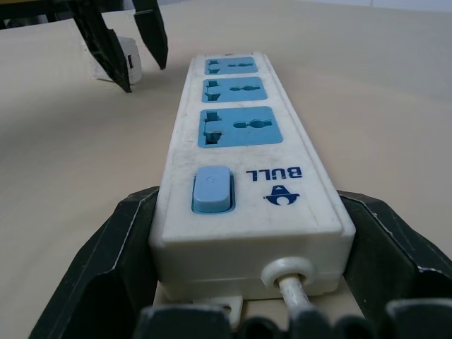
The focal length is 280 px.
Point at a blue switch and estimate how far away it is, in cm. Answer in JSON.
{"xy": [212, 191], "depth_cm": 8.1}
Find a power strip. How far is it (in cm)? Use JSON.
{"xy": [250, 215], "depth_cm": 7.7}
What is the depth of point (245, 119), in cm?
12.7
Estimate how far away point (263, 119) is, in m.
0.127
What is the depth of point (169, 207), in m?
0.081
